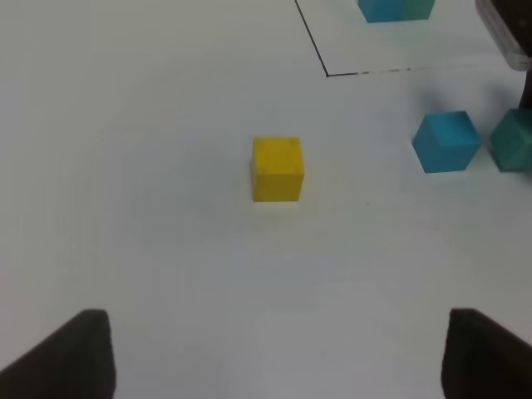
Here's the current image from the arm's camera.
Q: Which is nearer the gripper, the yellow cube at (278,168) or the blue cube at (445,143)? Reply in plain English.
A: Closest is the yellow cube.
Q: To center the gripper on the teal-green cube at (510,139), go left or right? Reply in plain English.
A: Right for the teal-green cube at (510,139).
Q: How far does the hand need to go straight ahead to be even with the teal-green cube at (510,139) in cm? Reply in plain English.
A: 34.2cm from the fingertips.
